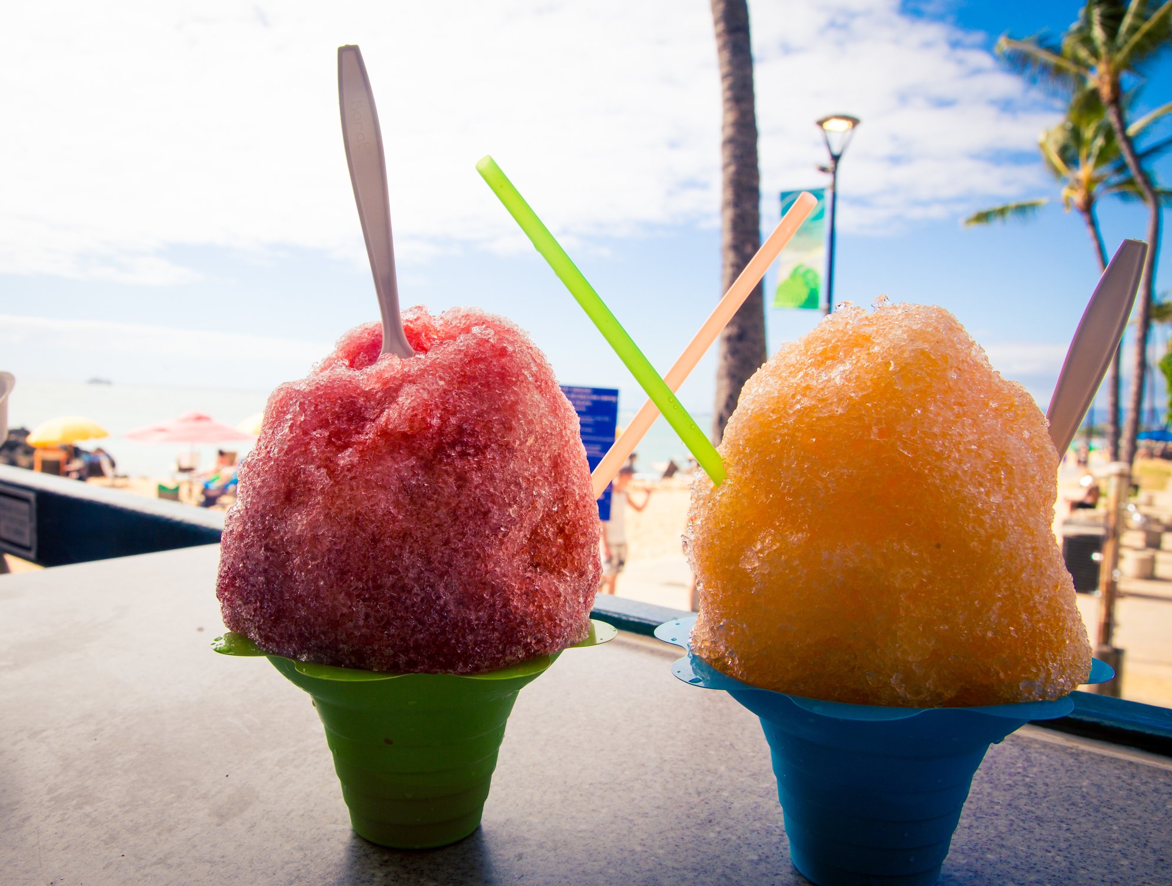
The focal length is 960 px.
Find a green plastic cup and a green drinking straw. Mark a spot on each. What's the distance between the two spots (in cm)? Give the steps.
Green plastic cup: pixel (414, 741), depth ≈ 28.5 cm
Green drinking straw: pixel (603, 319), depth ≈ 28.8 cm
Difference in the image plane ≈ 13.8 cm
Depth difference = 28.8 − 28.5 = 0.3 cm
Total distance = √(difference in the image plane² + depth difference²) = √(13.8² + 0.3²) = 13.8 cm
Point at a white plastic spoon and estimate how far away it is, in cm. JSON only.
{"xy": [371, 189], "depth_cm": 27.9}
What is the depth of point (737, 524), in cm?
28.6
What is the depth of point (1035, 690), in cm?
26.0
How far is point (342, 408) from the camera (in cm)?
29.1
